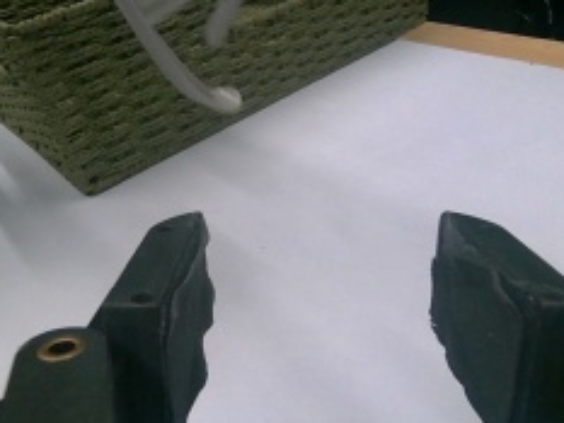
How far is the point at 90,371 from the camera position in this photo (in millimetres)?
64

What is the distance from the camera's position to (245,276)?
273 millimetres

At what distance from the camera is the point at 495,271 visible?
80 millimetres

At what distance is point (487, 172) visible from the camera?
0.31m

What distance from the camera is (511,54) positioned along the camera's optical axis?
457 millimetres

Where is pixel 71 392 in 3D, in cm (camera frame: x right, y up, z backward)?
(-2.4, -2.1, -6.0)

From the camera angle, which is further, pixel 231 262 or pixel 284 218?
pixel 284 218

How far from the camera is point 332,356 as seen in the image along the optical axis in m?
0.22

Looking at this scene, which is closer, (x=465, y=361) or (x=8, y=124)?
(x=465, y=361)

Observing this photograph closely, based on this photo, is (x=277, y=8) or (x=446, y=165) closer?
(x=446, y=165)

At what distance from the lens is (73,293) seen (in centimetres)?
28.4

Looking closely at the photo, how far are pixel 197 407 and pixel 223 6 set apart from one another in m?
0.28

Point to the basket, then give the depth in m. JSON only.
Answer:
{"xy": [119, 102], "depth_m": 0.356}

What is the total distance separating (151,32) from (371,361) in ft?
0.83

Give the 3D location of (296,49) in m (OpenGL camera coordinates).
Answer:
(0.012, 0.133, -0.433)

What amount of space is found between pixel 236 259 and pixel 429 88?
0.742 feet

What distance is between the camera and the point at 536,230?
0.26 meters

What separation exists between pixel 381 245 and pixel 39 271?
197 mm
